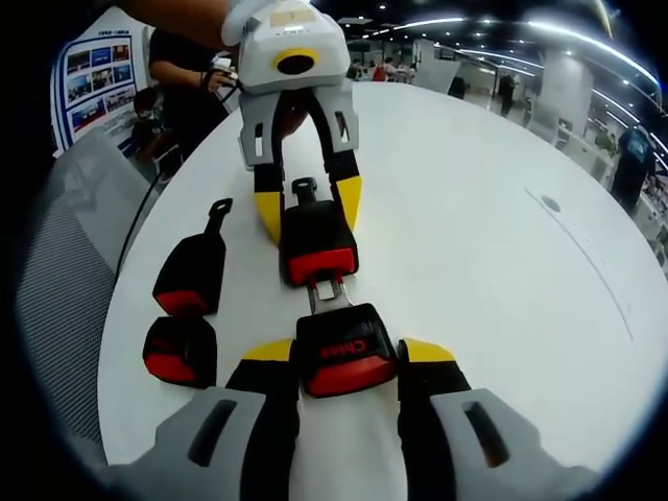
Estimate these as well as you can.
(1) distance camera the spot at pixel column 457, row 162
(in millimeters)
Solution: It's roughly 307 mm from the lens.
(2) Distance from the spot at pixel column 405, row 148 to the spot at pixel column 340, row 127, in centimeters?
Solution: That's roughly 21.9 cm.
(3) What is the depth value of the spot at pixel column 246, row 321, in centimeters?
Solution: The camera is 14.2 cm from the spot at pixel column 246, row 321.
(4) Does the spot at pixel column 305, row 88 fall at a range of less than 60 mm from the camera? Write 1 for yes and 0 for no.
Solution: 0
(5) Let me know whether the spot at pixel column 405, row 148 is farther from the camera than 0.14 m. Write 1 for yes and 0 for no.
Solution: 1
